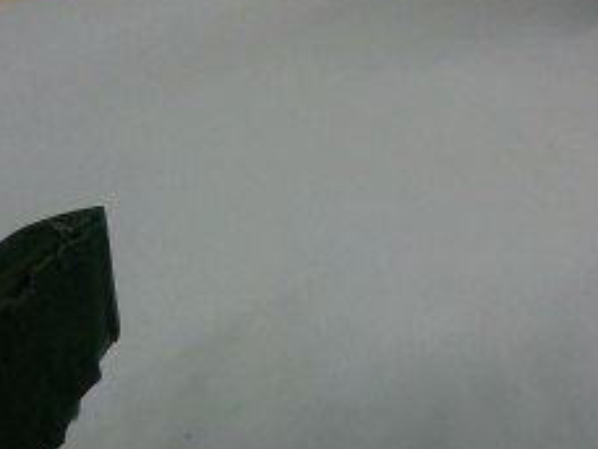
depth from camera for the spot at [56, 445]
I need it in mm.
77 mm

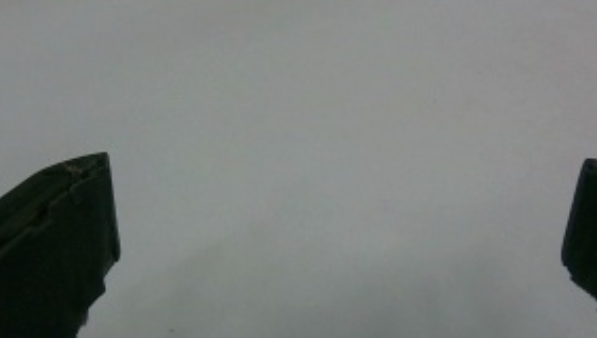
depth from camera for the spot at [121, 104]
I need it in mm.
235 mm

